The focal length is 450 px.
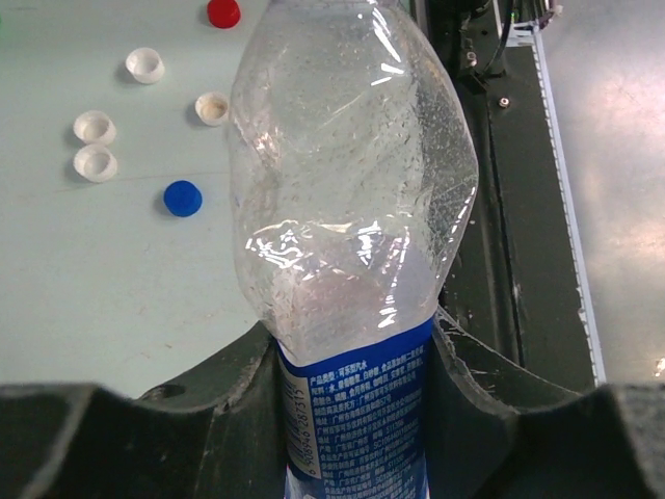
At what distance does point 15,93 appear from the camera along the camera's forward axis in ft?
1.434

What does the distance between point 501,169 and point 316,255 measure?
36.4 centimetres

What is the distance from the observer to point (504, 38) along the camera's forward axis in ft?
1.435

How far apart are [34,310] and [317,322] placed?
0.374m

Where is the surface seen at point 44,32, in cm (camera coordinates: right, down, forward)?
(-28.1, -21.2, 45.7)

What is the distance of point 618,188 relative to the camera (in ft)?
1.312

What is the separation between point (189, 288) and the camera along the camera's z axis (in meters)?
0.380

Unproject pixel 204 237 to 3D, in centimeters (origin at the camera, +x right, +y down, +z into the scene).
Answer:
(-10.9, -1.0, 39.4)

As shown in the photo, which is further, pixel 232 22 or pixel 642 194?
pixel 232 22

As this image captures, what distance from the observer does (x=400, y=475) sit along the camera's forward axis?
4.35 inches

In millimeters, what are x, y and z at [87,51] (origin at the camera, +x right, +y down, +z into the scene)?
(-237, -192, 451)

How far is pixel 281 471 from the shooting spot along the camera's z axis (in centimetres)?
10.3

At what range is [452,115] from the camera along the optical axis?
0.094m

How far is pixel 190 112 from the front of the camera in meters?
0.430

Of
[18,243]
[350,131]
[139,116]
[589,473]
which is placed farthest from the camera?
[139,116]

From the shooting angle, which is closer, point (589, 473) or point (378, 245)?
point (589, 473)

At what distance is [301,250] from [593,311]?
36.6cm

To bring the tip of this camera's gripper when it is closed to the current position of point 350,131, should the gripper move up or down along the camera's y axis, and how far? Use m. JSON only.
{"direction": "up", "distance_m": 0.040}

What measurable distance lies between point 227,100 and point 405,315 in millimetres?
382

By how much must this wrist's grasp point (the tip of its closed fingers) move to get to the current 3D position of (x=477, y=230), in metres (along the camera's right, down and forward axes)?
(0.120, -0.035, 0.239)

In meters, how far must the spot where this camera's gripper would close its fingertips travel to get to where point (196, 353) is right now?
0.254

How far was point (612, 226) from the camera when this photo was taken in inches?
15.29

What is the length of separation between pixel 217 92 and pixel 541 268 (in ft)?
1.107

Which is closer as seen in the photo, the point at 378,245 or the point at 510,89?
the point at 378,245

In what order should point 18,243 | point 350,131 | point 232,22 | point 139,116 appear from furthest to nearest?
point 232,22
point 139,116
point 18,243
point 350,131

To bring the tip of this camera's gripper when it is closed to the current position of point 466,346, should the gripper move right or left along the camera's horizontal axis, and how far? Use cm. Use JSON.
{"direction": "right", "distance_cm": 2.0}

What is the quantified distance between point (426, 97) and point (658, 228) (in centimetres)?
41.0
